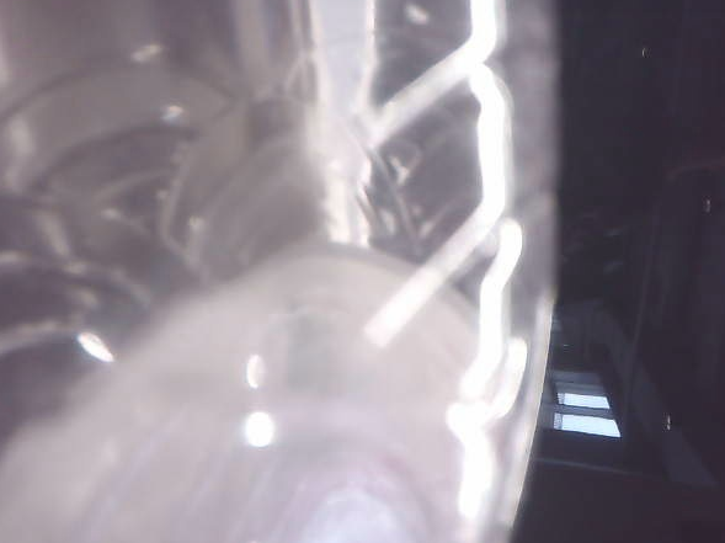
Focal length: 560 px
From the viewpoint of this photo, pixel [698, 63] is 40 centimeters away.
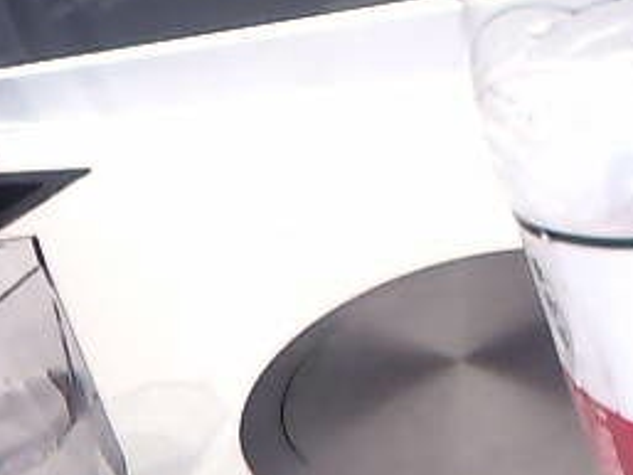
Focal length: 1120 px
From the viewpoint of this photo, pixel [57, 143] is 92 centimeters away.
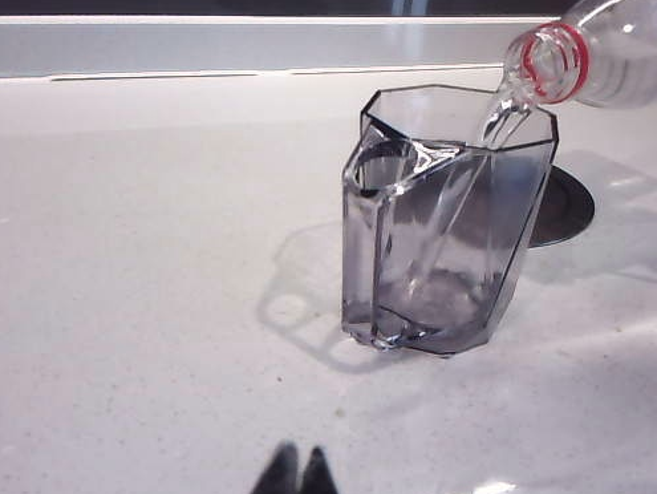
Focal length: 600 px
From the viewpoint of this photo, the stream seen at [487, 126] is 27 centimeters away.
